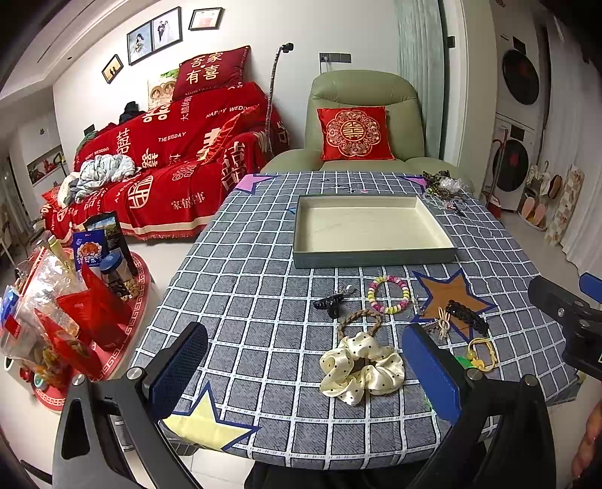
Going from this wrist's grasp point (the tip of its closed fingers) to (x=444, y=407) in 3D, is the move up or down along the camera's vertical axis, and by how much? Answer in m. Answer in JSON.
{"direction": "down", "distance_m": 0.020}

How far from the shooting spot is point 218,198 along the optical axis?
122.0 centimetres

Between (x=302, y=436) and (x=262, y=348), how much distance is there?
0.406ft

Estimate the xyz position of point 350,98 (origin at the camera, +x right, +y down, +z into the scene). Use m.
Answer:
(0.305, -1.029, 1.228)

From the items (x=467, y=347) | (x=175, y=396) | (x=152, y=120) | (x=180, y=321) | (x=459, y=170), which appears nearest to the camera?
(x=175, y=396)

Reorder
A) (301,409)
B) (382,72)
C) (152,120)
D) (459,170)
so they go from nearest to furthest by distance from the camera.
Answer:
(301,409), (459,170), (382,72), (152,120)

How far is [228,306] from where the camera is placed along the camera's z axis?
0.33 meters

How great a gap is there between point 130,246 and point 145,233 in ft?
0.94

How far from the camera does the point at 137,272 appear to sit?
2.324 ft

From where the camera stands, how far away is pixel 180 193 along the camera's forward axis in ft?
3.96

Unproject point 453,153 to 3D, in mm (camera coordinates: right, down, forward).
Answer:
(974, -679, 1172)

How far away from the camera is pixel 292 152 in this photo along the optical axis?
43.89 inches

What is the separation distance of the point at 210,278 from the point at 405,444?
1.230 feet

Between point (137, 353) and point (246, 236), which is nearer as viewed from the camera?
point (137, 353)

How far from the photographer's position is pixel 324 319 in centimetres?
30.5

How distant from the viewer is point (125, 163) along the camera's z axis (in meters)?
1.48

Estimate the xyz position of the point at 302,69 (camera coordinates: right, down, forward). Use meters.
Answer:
(-0.011, -1.536, 1.438)

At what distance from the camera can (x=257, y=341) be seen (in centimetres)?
28.4

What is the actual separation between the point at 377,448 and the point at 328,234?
36.8 cm

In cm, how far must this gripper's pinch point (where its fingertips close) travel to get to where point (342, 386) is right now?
13.0

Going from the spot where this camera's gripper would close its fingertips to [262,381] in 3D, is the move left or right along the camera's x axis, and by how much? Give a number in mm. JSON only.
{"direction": "left", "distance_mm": 48}

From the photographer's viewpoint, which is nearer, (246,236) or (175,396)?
(175,396)

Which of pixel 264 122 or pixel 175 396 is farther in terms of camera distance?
pixel 264 122

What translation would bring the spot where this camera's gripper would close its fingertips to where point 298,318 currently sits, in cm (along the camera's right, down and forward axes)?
(-0.7, 4.9, 17.9)

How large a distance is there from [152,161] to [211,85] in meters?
0.81

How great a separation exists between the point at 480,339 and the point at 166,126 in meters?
2.25

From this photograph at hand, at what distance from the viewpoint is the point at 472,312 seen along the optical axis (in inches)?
10.73
